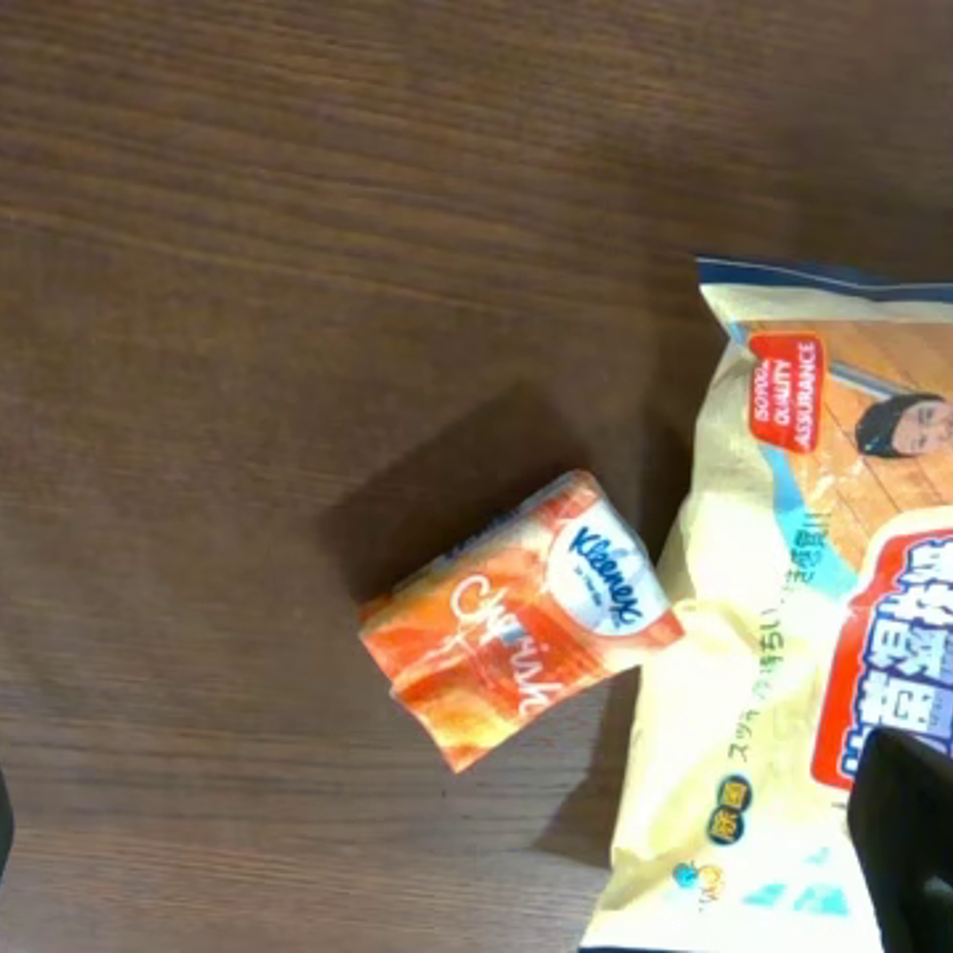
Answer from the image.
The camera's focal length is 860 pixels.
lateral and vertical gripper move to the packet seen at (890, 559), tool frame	118 mm to the right, 44 mm down
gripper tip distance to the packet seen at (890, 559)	174 mm
